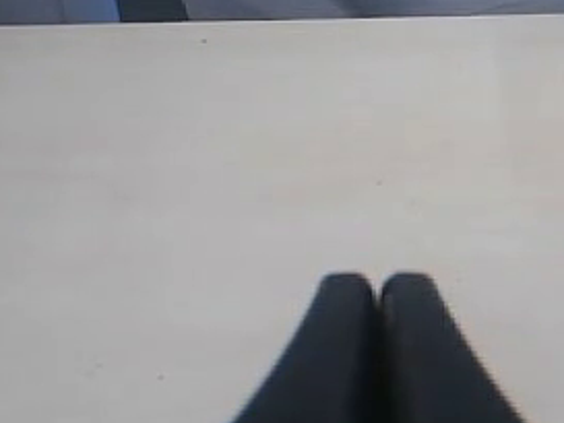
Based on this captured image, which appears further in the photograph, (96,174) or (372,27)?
(372,27)

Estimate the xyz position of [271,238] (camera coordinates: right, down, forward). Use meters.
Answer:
(-0.005, 0.013, 0.495)

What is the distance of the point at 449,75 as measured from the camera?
61.8 cm

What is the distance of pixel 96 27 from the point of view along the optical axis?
740 millimetres

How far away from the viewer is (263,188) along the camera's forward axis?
532 mm

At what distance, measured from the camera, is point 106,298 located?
472mm

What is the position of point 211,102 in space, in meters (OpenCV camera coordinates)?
(-0.043, -0.066, 0.620)

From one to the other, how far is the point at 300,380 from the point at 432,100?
1.684ft

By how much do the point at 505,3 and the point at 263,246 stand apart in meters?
0.472

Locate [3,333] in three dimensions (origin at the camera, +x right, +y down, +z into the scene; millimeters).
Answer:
(-118, 50, 461)

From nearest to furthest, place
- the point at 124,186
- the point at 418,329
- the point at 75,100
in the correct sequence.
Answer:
the point at 418,329
the point at 124,186
the point at 75,100

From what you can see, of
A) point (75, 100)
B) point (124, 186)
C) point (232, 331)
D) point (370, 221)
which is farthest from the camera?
point (75, 100)

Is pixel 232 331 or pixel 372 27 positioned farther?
pixel 372 27

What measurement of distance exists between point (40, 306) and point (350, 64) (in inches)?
10.35

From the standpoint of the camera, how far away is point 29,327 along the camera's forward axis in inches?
18.16

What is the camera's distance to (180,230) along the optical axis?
0.510 m

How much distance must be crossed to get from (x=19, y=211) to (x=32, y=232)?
23 mm

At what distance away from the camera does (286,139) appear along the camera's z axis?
57.4 centimetres

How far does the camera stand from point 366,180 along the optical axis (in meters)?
0.528

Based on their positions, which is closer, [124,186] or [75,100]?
[124,186]

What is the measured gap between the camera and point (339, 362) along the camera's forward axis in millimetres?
96

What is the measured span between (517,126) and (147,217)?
0.678 feet

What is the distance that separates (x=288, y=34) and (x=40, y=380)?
34.0cm
